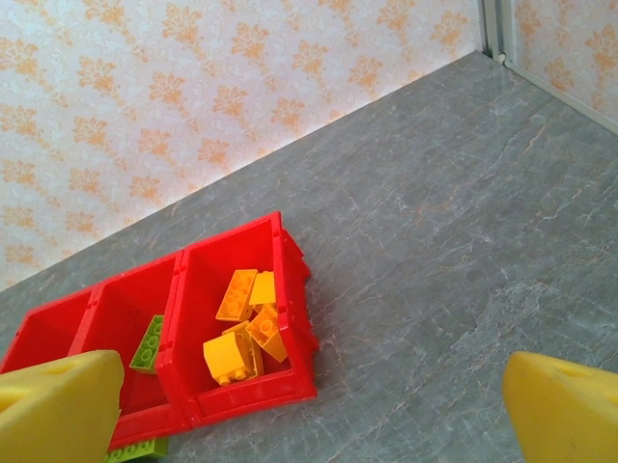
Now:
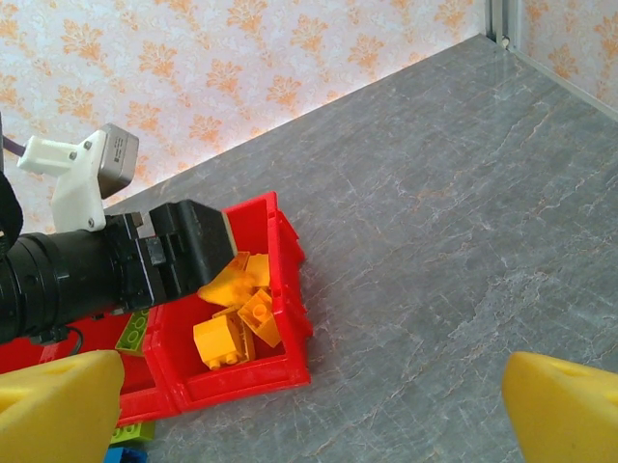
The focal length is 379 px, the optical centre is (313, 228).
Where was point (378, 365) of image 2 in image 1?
[382, 377]
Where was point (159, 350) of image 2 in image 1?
[171, 367]
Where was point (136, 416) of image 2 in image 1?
[149, 432]
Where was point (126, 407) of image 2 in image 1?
[140, 423]
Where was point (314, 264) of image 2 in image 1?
[319, 280]
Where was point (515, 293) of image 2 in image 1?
[515, 304]
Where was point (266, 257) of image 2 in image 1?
[272, 274]
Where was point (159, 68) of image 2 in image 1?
[168, 95]
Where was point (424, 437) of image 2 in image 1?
[429, 448]
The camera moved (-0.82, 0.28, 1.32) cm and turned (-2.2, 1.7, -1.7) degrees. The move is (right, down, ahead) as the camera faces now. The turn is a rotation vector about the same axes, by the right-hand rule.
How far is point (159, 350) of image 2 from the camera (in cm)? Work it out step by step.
Match in image 1: (171, 367)
Lens distortion: small
Corrected for the turn = (171, 367) rotated by (2.2, -1.7, 1.7) degrees = (156, 348)
Disparity in x = 156 − 159 = -3 px, too small to triangulate
Depth by eye ≈ 31.2 cm
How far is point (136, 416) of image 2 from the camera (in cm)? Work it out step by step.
Match in image 1: (149, 432)
Lens distortion: small
Corrected for the turn = (149, 432) rotated by (2.2, -1.7, 1.7) degrees = (133, 411)
Disparity in y = 411 − 416 = -5 px, too small to triangulate
Depth by eye ≈ 33.1 cm
